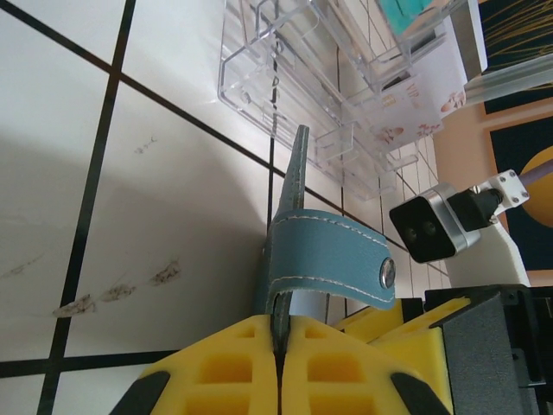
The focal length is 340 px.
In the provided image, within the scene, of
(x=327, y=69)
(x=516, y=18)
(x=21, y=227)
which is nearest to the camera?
(x=21, y=227)

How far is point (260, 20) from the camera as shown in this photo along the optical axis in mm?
220

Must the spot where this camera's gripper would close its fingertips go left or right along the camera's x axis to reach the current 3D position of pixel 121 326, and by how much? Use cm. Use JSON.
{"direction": "left", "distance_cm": 5.3}

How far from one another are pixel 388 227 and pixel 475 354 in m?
0.245

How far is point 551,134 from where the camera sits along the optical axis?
68.8 centimetres

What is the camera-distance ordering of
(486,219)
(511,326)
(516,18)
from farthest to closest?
(516,18), (486,219), (511,326)

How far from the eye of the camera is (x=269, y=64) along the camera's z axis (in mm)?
221

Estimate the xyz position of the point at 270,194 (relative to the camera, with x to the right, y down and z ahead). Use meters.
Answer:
(-0.002, -0.009, 0.200)

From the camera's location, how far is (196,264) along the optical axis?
145 mm

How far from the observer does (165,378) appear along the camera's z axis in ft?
0.201

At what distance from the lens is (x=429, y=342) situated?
0.138 metres

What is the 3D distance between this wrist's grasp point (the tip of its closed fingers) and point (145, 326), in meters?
0.055

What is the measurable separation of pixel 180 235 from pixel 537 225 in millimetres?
759

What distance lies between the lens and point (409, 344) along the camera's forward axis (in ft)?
0.468

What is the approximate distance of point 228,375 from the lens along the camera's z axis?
0.236ft

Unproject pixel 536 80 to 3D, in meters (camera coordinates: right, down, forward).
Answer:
(0.554, -0.273, 0.718)

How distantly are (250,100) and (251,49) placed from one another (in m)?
0.035

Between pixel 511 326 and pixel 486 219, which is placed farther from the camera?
pixel 486 219

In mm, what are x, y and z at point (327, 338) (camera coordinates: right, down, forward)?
(12, 29, 77)

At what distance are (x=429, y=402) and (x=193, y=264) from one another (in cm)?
10.8

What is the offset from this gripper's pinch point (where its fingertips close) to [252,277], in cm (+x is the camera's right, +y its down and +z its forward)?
(-1.3, 0.0, 8.0)

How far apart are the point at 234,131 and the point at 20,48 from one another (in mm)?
96

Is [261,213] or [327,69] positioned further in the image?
[327,69]

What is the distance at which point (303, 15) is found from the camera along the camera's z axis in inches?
10.71

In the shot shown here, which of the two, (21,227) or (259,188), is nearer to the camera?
(21,227)

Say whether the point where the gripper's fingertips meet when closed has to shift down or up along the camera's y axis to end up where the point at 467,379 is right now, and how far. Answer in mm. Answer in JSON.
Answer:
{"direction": "down", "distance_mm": 35}

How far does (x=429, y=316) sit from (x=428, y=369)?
0.031 m
